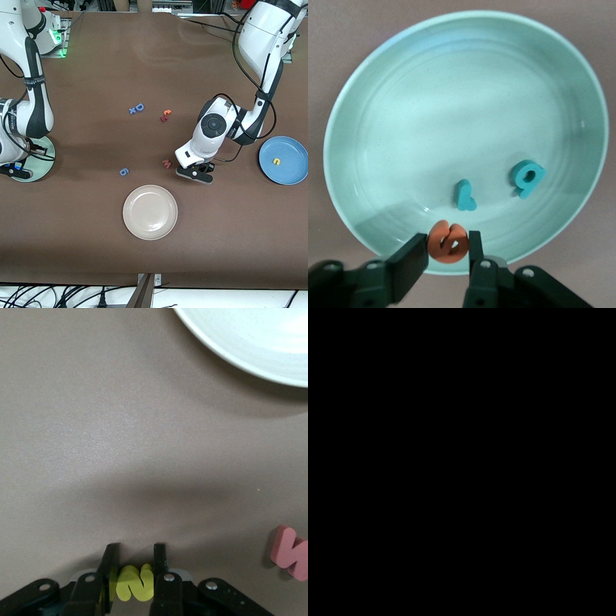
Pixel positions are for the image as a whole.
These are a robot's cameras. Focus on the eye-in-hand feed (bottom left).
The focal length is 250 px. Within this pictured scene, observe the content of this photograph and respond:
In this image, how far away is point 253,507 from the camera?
0.527 feet

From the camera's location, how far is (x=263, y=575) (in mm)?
161

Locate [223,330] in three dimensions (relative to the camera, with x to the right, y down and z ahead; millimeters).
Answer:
(42, -79, 150)

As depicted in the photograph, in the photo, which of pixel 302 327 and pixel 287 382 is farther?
pixel 302 327

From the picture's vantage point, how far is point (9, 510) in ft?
0.506

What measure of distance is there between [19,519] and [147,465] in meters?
0.088

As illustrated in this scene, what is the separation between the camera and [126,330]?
0.158 m

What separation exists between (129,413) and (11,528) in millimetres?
105

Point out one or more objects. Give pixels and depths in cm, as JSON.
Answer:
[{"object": "tabletop", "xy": [72, 435], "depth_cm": 15.6}]

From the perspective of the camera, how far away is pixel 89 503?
15.6cm

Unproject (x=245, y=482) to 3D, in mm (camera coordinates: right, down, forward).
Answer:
(59, 13, 160)

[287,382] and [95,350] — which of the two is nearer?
[287,382]

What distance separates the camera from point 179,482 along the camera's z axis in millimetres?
159

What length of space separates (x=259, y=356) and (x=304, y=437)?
61 mm

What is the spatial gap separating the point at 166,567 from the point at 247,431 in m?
0.097

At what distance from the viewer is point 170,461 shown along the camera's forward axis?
0.159 metres

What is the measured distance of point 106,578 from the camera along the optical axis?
0.124 meters
